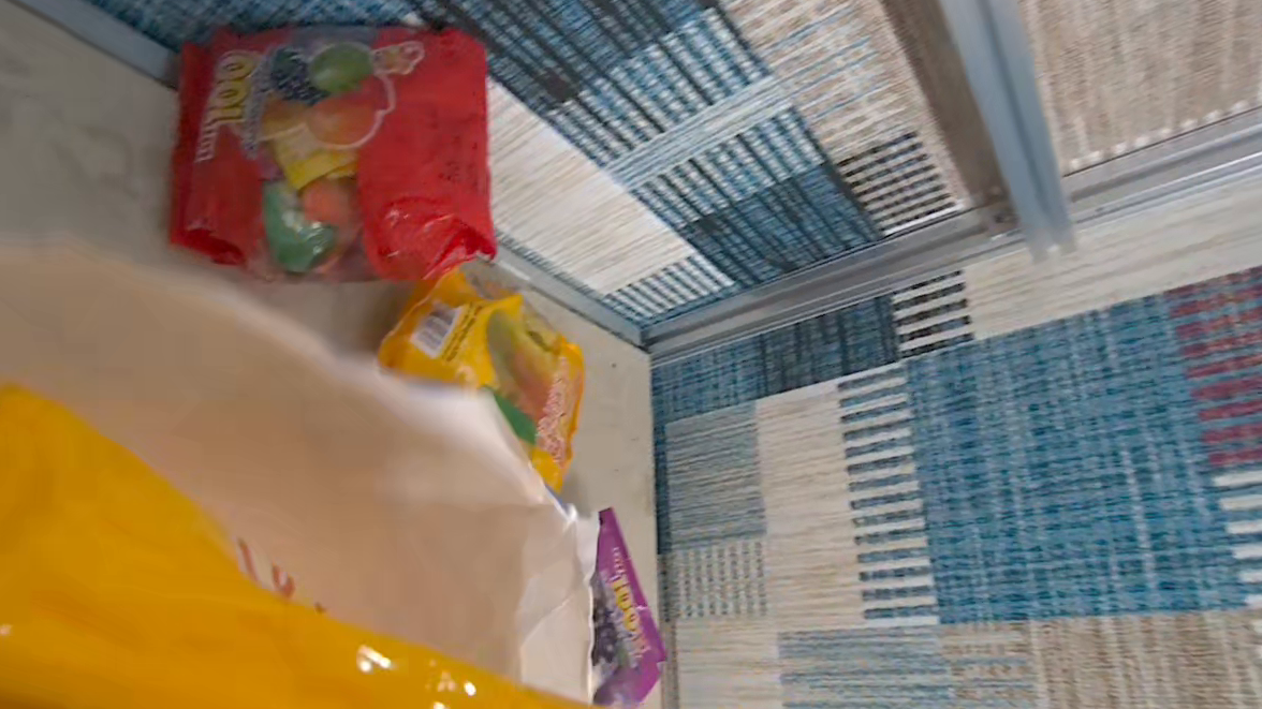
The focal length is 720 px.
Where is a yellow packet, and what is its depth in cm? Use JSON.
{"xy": [472, 337], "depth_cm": 48.5}
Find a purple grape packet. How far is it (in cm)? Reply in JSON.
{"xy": [630, 654], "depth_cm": 54.4}
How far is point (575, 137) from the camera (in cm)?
52.5
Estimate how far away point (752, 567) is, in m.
0.699
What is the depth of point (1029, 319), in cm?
58.6
